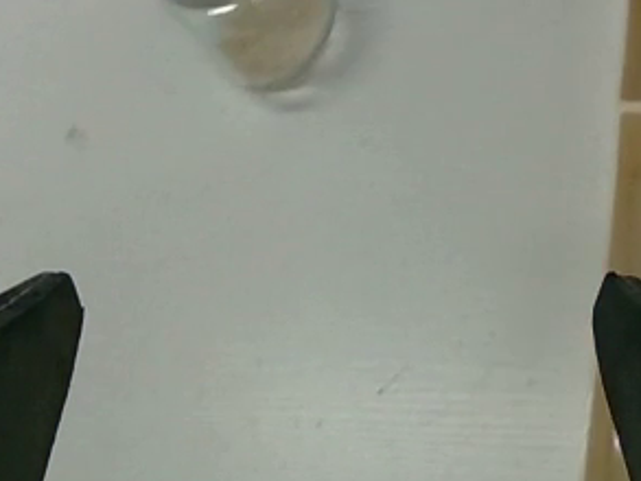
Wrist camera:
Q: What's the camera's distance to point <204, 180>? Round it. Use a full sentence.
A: The distance from the camera to point <204, 180> is 52 centimeters.
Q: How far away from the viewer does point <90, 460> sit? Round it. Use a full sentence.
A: From the lens, point <90, 460> is about 48 centimeters away.
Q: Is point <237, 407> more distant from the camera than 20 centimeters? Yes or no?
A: yes
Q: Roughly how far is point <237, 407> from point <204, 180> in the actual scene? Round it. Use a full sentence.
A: The straight-line distance between point <237, 407> and point <204, 180> is 14 centimeters.
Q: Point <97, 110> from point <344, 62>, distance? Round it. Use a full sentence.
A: The estimated distance from point <344, 62> to point <97, 110> is 17 centimeters.
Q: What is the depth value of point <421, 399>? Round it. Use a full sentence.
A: Along the camera's viewing axis, point <421, 399> is 43 centimeters out.
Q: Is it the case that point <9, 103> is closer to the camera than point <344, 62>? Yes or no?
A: no
